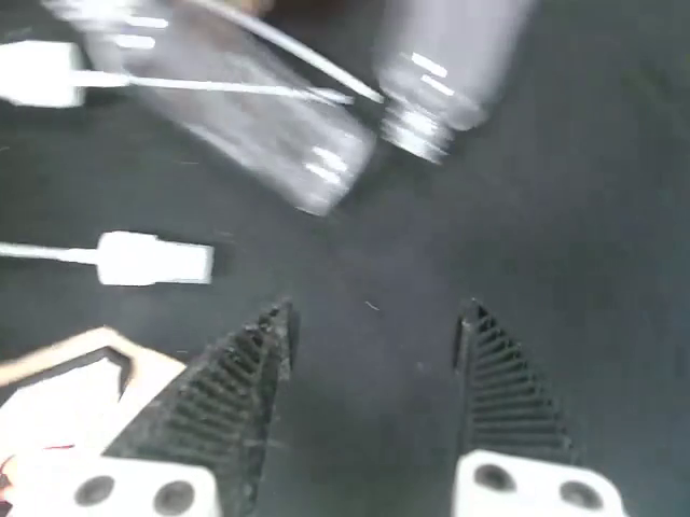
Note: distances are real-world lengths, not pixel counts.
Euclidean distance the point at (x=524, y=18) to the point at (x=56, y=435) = 0.277 m
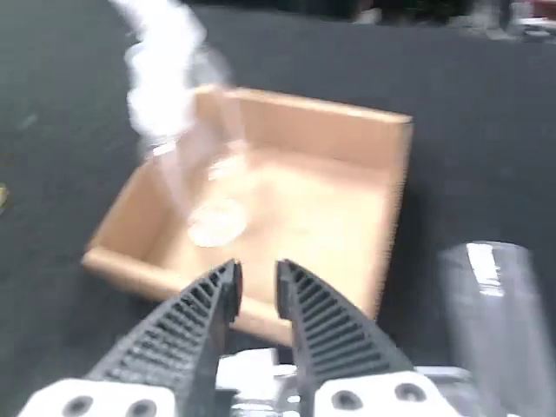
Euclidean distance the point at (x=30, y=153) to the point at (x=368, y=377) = 0.340 m
